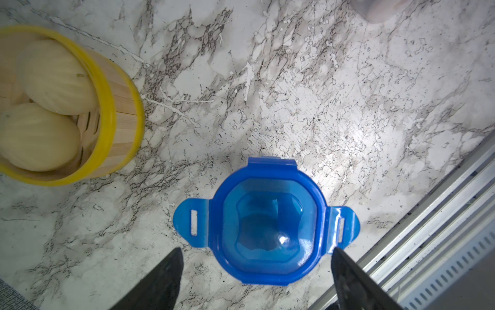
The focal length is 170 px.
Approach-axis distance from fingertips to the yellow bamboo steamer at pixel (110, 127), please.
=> 12.4 centimeters
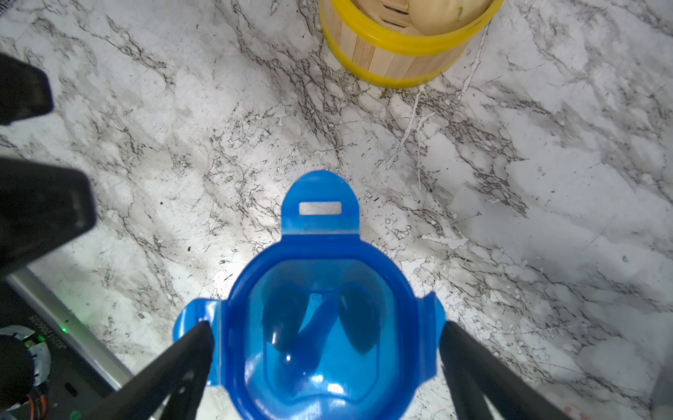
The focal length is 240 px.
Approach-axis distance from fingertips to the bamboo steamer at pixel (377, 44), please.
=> 17.2 centimeters
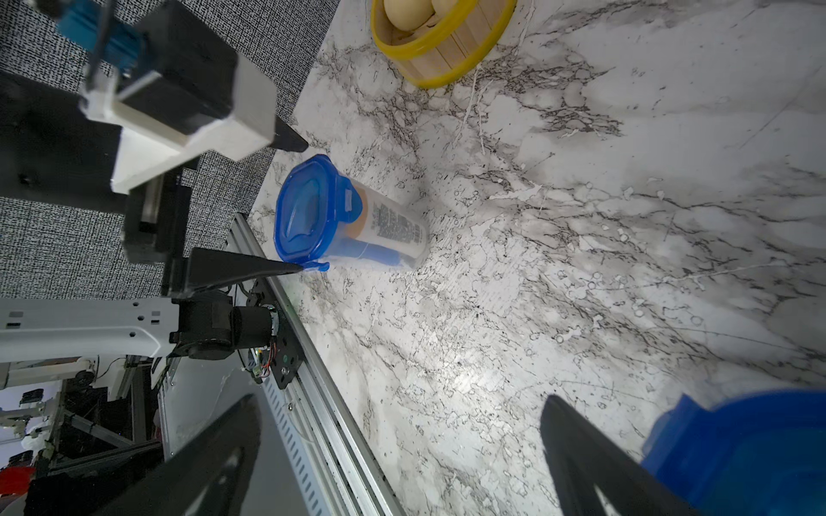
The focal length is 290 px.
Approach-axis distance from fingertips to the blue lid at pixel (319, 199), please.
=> 15.3 centimeters
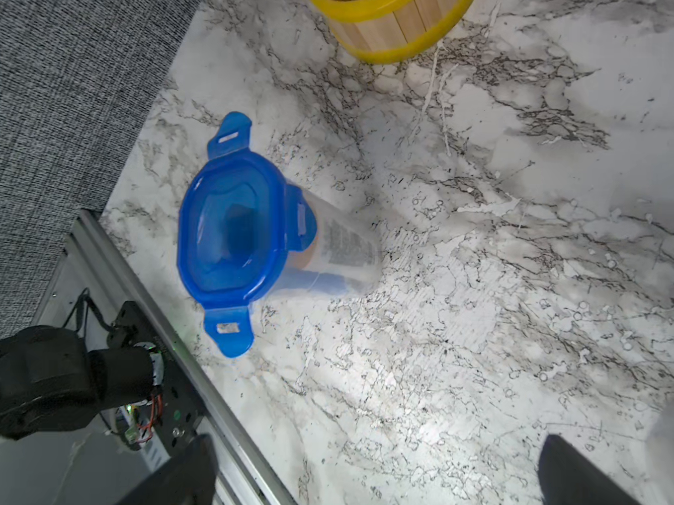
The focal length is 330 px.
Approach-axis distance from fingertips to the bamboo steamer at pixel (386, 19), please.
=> 27.1 centimeters
